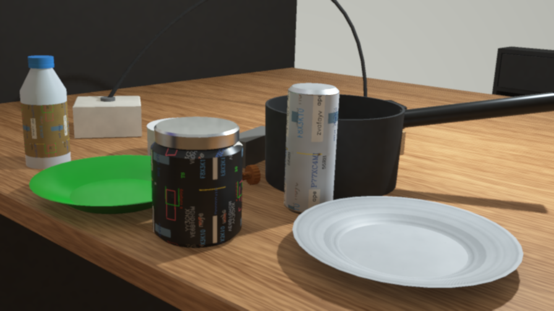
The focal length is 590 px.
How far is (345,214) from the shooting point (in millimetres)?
600

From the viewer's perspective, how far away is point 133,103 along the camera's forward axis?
915mm

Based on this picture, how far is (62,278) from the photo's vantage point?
1334 millimetres

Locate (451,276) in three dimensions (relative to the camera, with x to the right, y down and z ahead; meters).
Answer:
(0.143, 0.099, 0.484)

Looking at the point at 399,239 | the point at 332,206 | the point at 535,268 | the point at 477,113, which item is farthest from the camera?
the point at 477,113

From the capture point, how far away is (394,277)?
469mm

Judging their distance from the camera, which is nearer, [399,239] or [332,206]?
[399,239]

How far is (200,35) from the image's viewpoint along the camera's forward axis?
1.507 metres

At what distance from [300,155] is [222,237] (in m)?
0.125

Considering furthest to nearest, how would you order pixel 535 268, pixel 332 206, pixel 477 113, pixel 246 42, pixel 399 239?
pixel 246 42 > pixel 477 113 > pixel 332 206 > pixel 399 239 > pixel 535 268

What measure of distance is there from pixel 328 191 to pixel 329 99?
10.0 cm

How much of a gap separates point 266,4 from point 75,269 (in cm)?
87.8

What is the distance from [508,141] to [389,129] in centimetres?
39.8

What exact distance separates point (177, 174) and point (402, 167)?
1.285ft

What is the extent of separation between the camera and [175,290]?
0.488m

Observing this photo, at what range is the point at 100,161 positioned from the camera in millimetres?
726

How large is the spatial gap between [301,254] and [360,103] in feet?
1.049

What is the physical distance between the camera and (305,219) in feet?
1.869

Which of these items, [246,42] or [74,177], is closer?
[74,177]

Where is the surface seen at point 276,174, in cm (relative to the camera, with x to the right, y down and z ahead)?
(0.0, 2.3, 70.0)

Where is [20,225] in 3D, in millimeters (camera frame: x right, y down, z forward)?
(-533, 146, 1230)

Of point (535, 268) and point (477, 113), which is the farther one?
point (477, 113)

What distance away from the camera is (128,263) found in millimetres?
526
